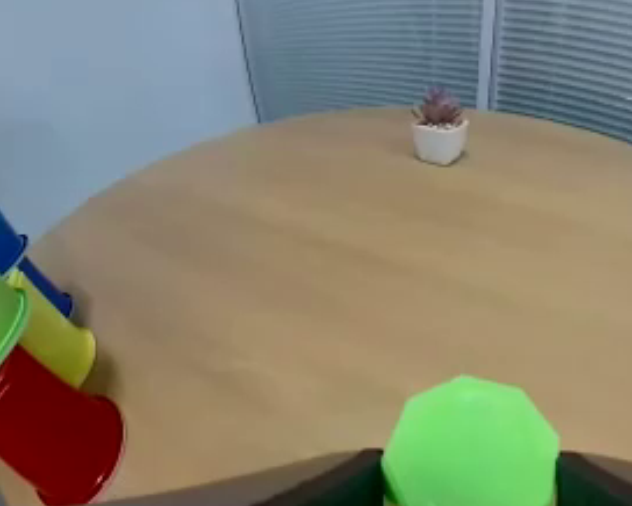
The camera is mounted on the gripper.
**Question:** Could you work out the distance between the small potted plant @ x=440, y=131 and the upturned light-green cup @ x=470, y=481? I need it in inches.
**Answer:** 14.9 inches or so.

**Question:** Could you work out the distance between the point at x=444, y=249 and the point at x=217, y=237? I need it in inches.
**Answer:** 8.4 inches or so.

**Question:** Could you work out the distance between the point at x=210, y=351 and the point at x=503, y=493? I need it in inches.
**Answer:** 8.2 inches or so.

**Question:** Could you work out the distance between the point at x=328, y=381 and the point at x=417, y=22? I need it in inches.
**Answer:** 39.0 inches or so.

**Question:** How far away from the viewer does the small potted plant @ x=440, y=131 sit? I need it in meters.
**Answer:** I'd estimate 0.375 meters.

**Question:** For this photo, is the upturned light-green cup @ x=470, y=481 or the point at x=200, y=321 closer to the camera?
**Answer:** I'd say the upturned light-green cup @ x=470, y=481.

